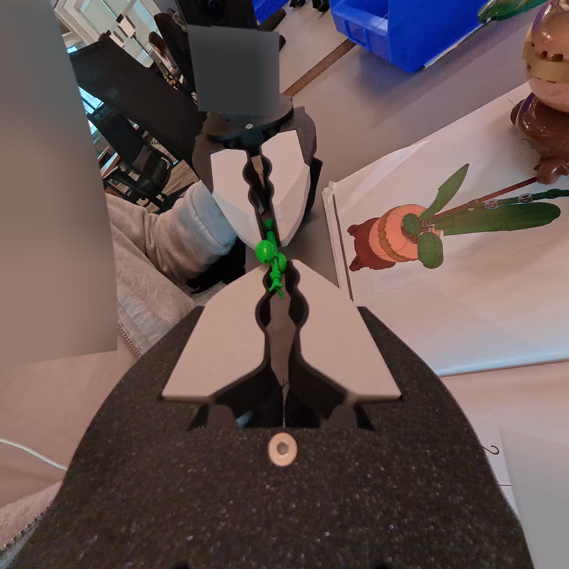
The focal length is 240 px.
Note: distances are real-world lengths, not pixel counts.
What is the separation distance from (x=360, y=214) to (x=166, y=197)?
274.4 centimetres

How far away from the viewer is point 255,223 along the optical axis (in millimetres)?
134

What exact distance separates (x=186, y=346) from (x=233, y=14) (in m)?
0.20

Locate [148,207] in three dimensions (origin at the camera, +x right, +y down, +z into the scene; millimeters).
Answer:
(-1590, -899, 2800)

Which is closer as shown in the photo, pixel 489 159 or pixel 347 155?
pixel 489 159

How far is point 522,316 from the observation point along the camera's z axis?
119 millimetres

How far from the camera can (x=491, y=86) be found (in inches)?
7.89

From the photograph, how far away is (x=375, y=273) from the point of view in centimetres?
17.8

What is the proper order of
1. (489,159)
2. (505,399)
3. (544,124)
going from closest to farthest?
(505,399) < (544,124) < (489,159)

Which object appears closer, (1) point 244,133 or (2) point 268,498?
(2) point 268,498

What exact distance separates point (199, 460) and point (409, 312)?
142 mm

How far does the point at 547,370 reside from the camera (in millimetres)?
107

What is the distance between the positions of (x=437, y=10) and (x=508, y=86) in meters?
0.11

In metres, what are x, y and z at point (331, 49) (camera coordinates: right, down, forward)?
(0.080, -0.401, 0.407)

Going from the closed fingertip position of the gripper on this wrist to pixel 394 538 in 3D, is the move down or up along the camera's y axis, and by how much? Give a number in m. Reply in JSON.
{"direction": "down", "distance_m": 0.052}

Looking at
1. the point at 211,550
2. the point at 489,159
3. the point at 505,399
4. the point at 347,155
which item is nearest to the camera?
the point at 211,550

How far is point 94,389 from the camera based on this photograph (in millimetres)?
180

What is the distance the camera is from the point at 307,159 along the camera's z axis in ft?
0.49

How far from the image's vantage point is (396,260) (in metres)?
0.17

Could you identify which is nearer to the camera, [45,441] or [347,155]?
[45,441]

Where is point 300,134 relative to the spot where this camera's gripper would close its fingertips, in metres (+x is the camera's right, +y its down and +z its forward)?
(0.013, -0.094, 0.022)

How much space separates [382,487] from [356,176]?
24.4cm

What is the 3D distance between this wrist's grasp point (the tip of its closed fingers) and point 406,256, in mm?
93

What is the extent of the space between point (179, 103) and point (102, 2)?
577.7 cm

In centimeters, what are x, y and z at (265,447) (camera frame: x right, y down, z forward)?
(-0.4, 3.4, 5.0)

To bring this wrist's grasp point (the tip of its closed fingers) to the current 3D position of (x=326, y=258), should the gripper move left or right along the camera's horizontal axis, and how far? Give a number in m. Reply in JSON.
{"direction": "right", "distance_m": 0.039}

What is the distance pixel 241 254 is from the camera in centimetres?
34.4
